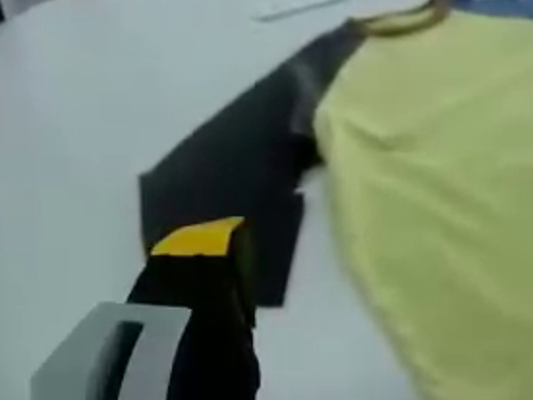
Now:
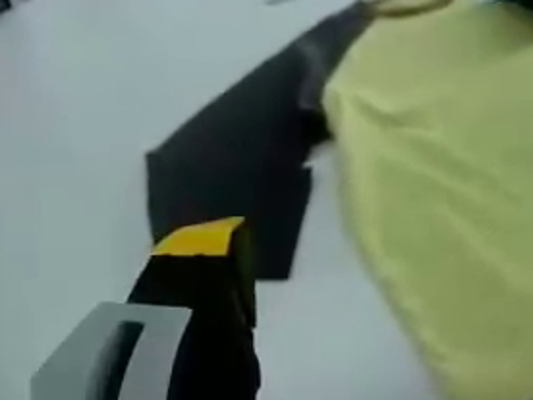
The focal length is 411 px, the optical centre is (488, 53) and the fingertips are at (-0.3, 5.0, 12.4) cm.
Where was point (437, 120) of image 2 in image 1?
[430, 144]
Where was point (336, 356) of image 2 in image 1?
[332, 380]
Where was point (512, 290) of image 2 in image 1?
[506, 317]
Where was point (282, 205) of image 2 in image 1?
[275, 232]
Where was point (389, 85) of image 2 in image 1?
[381, 109]
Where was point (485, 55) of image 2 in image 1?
[478, 75]
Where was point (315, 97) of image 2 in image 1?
[307, 121]
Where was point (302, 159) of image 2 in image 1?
[293, 185]
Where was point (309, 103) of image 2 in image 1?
[301, 127]
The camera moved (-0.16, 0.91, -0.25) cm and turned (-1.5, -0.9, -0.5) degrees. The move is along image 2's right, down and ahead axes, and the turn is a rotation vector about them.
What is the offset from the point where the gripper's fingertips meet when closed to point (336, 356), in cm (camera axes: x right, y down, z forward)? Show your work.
In image 1: (332, 380)
Lens distortion: too large to triangulate
Estimated depth ≈ 15.2 cm
Right of the camera ≈ -7.5 cm
Down from the camera ≈ 15.1 cm
Offset = (right, down, depth) − fingertips = (-7.5, 15.1, 15.2) − (-0.3, 5.0, 12.4) = (-7.2, 10.1, 2.8) cm
Between the fingers? no
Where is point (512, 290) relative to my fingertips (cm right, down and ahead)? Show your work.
In image 1: (506, 317)
Lens distortion: too large to triangulate
Estimated depth ≈ 19.2 cm
Right of the camera ≈ 1.3 cm
Down from the camera ≈ 12.6 cm
Offset = (right, down, depth) − fingertips = (1.3, 12.6, 19.2) − (-0.3, 5.0, 12.4) = (1.6, 7.6, 6.8) cm
Between the fingers? no
